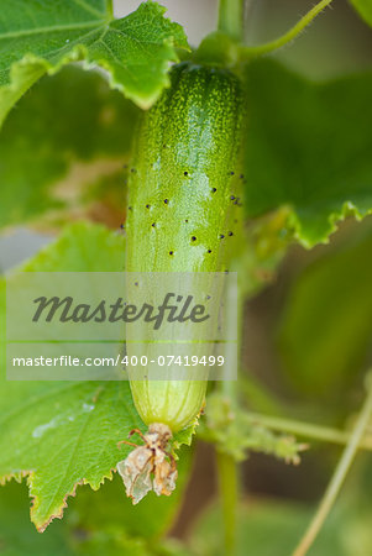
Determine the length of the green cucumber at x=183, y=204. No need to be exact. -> 11cm
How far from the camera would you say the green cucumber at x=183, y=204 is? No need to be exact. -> 33cm
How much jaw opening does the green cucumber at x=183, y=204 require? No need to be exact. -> 3cm
